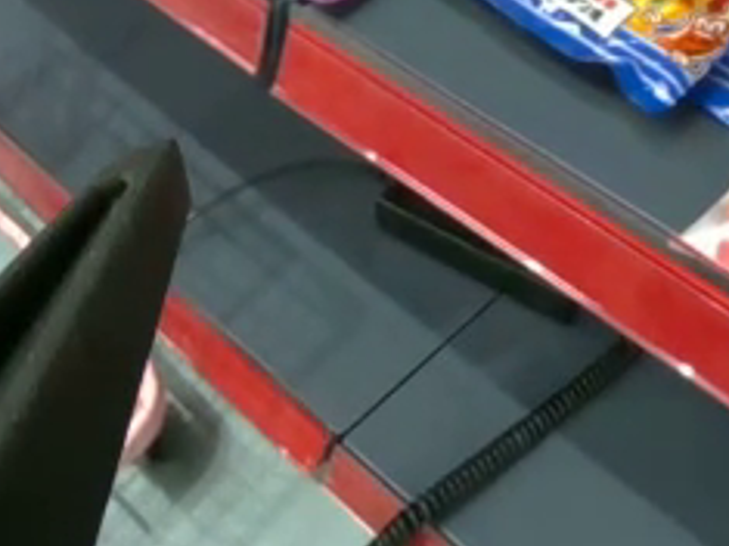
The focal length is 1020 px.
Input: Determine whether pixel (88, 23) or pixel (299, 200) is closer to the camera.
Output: pixel (299, 200)
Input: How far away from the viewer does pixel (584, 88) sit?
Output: about 45.0 cm
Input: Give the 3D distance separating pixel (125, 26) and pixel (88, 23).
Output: about 4.3 cm
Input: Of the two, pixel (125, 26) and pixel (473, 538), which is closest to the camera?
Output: pixel (473, 538)
